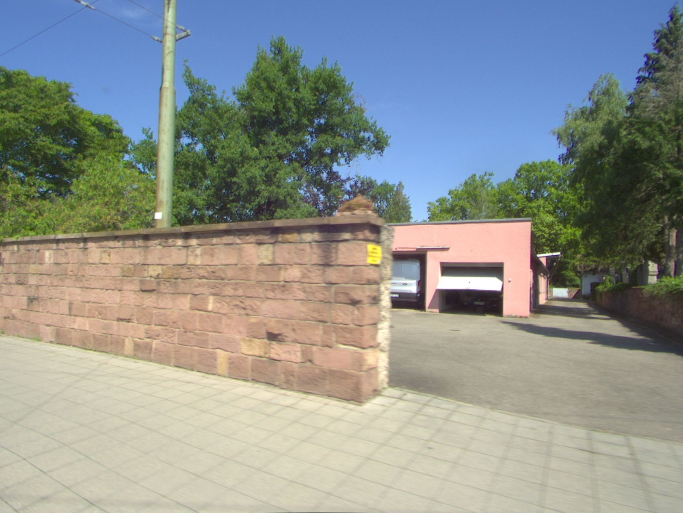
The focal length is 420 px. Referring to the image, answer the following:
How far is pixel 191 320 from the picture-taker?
18.8ft

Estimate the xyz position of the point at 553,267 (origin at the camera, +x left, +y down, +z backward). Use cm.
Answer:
(-4014, 213, -8246)

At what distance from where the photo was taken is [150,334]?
613 cm

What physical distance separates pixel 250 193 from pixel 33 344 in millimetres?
17487

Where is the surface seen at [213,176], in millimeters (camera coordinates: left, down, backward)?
(7935, -4723, -25500)

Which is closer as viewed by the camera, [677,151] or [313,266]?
[313,266]

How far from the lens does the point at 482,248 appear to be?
19021mm

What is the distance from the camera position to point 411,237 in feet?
67.3

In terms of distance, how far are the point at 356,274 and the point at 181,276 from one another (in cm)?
264

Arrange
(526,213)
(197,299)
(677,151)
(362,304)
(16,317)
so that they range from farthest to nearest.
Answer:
(526,213)
(677,151)
(16,317)
(197,299)
(362,304)

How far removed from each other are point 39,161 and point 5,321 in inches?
707

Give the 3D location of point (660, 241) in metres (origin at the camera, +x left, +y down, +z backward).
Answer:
(-13.62, -0.61, -18.90)

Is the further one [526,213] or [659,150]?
[526,213]

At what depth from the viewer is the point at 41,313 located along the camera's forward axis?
7681 mm

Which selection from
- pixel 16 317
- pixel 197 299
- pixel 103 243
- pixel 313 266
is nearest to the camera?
pixel 313 266

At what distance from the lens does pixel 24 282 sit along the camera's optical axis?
8059mm

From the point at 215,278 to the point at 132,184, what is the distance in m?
5.88

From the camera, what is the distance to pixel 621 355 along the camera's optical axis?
30.1 ft

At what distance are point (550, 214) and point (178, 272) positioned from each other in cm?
8338

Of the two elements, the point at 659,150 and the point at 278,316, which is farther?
the point at 659,150

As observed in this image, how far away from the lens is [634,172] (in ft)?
57.2

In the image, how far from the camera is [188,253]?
5.77 metres

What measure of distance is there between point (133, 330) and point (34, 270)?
10.8ft
